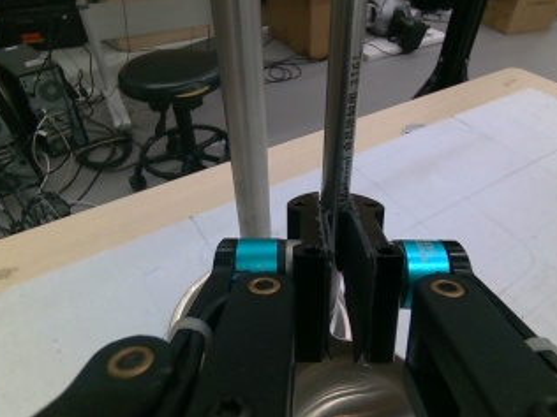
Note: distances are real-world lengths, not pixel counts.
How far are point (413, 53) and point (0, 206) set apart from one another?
2.392 meters

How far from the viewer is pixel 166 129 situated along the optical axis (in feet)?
4.721

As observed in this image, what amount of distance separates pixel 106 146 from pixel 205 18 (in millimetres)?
861

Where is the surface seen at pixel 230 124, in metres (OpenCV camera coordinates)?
(-0.021, -0.037, 0.170)

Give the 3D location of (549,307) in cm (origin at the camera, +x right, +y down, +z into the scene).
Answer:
(23.4, 8.5, 31.8)

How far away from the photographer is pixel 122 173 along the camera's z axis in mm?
1529

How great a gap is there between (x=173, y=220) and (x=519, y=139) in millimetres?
466

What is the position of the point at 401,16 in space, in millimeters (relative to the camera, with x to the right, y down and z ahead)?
(805, -1262, 2464)

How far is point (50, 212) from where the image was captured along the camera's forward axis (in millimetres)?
1367

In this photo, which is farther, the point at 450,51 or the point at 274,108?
the point at 274,108

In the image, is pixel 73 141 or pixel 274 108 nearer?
pixel 73 141

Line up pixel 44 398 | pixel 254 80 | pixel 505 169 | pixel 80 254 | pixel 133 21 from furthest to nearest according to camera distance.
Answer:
1. pixel 133 21
2. pixel 505 169
3. pixel 80 254
4. pixel 44 398
5. pixel 254 80

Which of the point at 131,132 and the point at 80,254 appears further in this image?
the point at 131,132

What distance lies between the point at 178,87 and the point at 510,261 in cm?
94.4

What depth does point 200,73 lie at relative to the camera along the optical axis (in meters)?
1.105

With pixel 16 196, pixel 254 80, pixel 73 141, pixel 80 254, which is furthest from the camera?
pixel 73 141

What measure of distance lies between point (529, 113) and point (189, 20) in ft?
5.843

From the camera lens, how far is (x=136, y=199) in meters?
0.431

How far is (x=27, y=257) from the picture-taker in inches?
14.49

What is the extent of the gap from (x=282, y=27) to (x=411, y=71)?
0.869 m

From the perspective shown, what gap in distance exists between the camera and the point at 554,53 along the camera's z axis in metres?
2.634

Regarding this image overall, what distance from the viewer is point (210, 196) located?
432mm

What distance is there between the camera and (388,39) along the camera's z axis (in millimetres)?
2574
